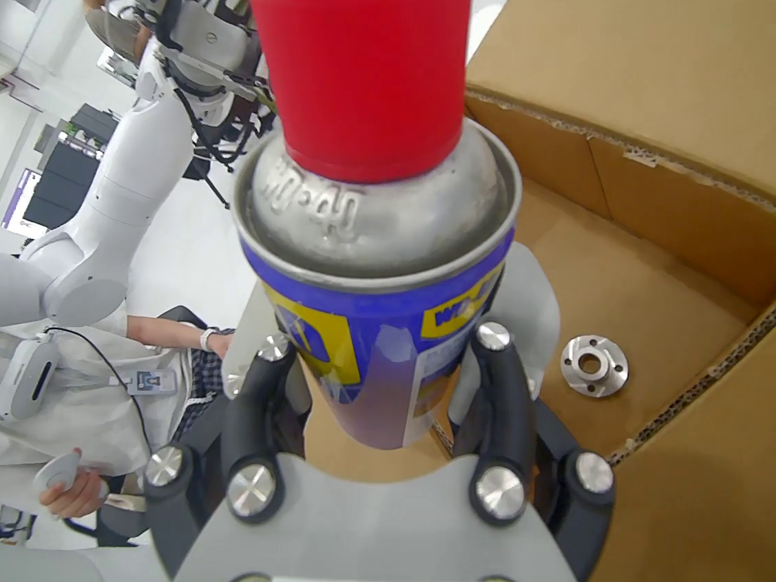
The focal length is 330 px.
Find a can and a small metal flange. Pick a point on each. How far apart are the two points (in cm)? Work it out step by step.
Can: pixel (374, 257), depth ≈ 6.1 cm
Small metal flange: pixel (592, 366), depth ≈ 30.6 cm
Offset in the image plane ≈ 22.0 cm
Depth offset = 30.6 − 6.1 = 24.5 cm
Straight-line distance = √(offset in the image plane² + depth offset²) = √(22.0² + 24.5²) = 32.9 cm
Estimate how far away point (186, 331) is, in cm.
82.8
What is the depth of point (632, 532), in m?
0.142
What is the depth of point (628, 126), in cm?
20.5
